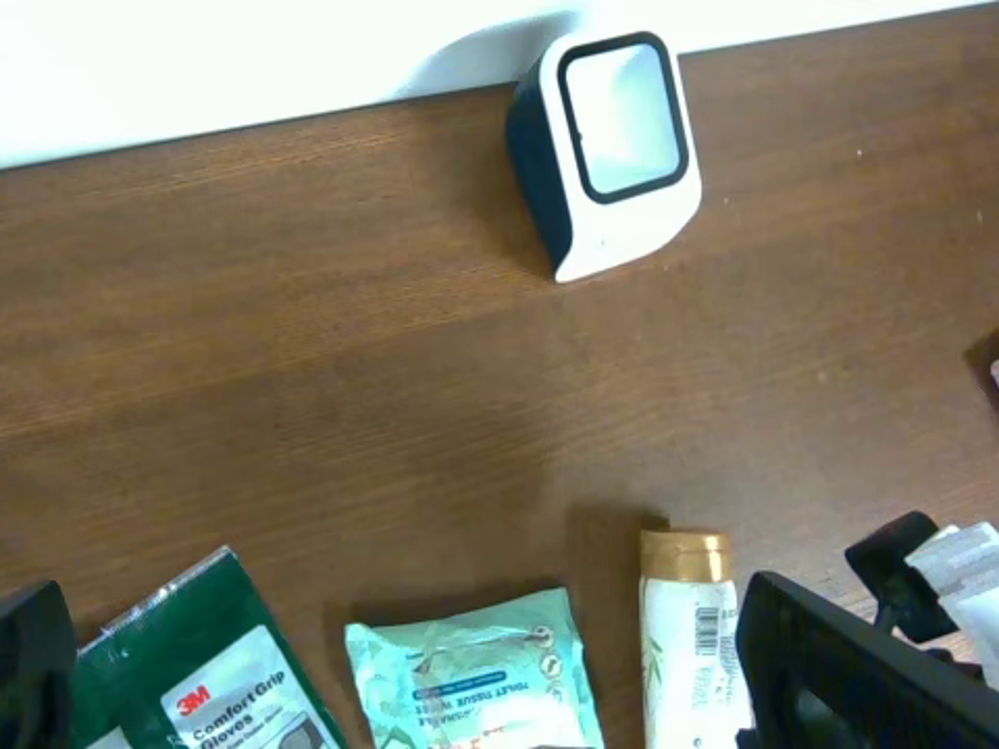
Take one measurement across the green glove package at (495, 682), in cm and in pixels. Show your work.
Actual size ≈ 12.2 cm
Edges: (363, 706), (584, 667)
Size in pixels = sqrt((584 - 363)^2 + (706 - 667)^2) = 224 px
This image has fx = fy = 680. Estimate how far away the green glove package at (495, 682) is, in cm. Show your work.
Depth = focal length * actual size / size in pixels = 680 * 12.2 / 224 = 37.0 cm
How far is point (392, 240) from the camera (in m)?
0.414
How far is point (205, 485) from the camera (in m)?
0.365
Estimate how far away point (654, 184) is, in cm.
38.1
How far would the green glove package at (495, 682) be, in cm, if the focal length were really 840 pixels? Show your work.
Depth = focal length * actual size / size in pixels = 840 * 12.2 / 224 = 45.8 cm
